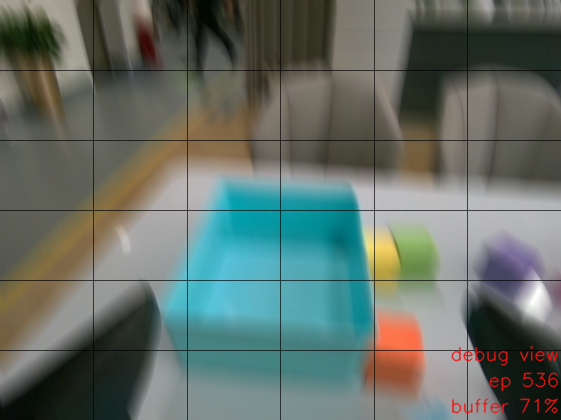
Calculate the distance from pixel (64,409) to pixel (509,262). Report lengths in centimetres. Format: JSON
{"result_cm": 64}
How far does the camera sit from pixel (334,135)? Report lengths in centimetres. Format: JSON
{"result_cm": 109}
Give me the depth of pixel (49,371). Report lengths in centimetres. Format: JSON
{"result_cm": 7}
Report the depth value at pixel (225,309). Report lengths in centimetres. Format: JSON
{"result_cm": 57}
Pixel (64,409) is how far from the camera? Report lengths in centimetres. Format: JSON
{"result_cm": 6}
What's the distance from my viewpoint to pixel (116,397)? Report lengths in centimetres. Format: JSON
{"result_cm": 8}
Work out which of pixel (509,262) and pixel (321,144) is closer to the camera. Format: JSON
{"result": "pixel (509,262)"}
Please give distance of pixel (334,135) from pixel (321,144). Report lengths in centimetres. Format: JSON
{"result_cm": 5}
